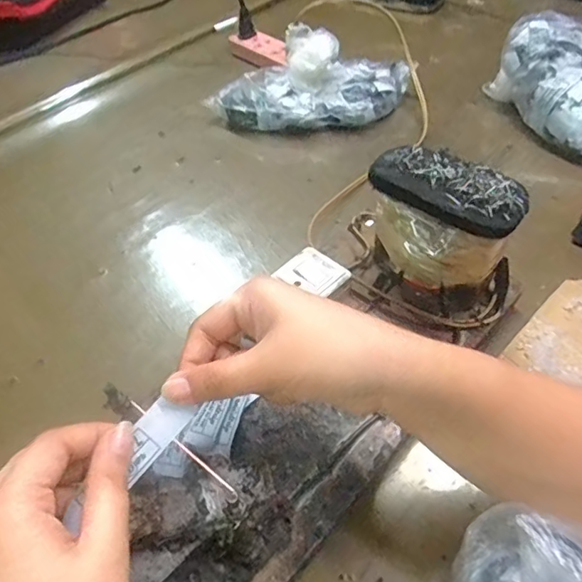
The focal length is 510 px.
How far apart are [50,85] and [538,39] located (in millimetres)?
645

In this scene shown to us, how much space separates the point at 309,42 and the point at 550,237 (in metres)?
0.340

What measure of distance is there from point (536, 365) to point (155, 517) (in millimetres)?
281

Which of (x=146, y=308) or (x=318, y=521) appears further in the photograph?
(x=146, y=308)

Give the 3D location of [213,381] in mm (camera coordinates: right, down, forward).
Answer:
(-37, 43, 243)

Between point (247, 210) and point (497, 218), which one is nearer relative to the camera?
point (497, 218)

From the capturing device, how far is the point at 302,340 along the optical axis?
0.785 ft

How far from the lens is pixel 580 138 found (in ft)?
1.703

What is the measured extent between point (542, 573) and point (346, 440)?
5.49 inches

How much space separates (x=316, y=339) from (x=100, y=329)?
264 mm

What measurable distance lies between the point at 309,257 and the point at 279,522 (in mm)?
192

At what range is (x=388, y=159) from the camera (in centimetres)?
35.8

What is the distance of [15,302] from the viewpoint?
46.7cm

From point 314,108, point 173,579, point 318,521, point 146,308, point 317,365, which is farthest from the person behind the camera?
point 314,108

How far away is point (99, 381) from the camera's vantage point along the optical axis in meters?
0.405

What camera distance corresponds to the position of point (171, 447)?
32.0 cm

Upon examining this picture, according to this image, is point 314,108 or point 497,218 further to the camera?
point 314,108

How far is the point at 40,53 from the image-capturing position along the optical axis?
0.800 m

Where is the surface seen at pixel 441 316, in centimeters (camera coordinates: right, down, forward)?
(10.9, 1.9, 37.1)

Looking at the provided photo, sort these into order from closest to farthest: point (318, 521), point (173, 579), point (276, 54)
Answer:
point (173, 579) < point (318, 521) < point (276, 54)

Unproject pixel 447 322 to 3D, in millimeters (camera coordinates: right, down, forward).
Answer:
(114, 23, 370)

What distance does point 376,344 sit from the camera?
0.768 ft

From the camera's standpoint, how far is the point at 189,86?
68.8cm
